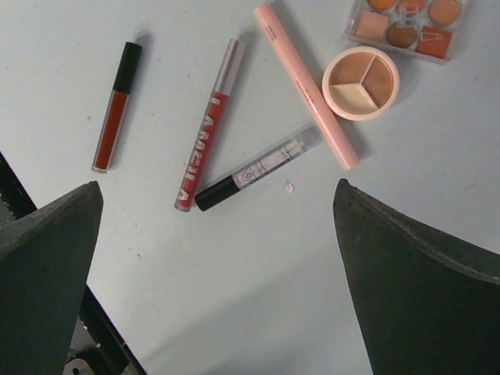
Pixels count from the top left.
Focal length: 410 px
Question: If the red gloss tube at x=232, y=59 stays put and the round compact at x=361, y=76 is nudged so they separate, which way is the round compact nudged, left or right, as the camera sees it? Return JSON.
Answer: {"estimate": "right"}

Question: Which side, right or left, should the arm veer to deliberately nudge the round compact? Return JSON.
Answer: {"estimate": "right"}

